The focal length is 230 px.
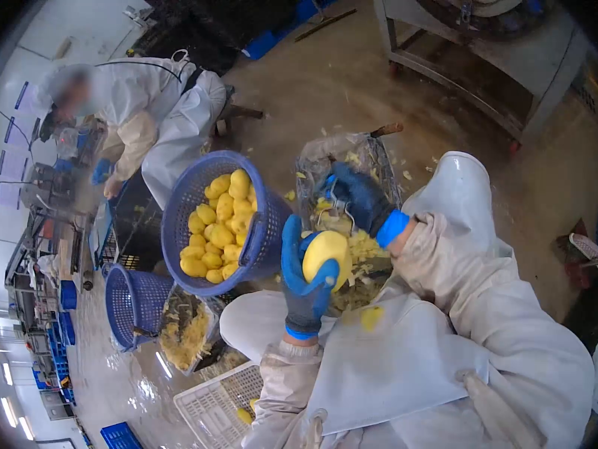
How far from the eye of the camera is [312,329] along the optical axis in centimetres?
31.4

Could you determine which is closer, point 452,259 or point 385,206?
point 452,259

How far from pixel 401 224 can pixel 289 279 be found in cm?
17.6

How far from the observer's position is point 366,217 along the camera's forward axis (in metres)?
0.333

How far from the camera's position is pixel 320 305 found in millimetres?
291

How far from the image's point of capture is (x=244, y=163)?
2.101ft

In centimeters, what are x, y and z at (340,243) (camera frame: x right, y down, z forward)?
(5.4, 2.5, 29.9)

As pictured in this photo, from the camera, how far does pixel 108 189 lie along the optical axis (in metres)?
0.721

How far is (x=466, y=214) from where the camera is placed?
30.7cm

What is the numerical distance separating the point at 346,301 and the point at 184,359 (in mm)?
817

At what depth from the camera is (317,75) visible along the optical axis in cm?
112.8

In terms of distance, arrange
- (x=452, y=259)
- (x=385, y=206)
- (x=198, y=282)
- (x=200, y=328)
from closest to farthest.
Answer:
(x=452, y=259), (x=385, y=206), (x=198, y=282), (x=200, y=328)

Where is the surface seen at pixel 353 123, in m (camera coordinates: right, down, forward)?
(0.252, -0.472, 0.980)

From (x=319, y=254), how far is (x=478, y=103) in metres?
0.972

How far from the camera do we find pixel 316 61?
44.77 inches

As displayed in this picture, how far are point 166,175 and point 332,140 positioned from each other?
622 mm

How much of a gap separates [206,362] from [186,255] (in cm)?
56.3

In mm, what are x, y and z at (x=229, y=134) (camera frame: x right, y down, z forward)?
(-389, -510, 1198)

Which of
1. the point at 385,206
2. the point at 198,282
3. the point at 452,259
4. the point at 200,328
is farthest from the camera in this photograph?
the point at 200,328

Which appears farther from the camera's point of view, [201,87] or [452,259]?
[201,87]

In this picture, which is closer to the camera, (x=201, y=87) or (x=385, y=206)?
(x=385, y=206)

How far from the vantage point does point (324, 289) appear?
0.914ft

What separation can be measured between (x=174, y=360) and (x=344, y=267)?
3.451ft
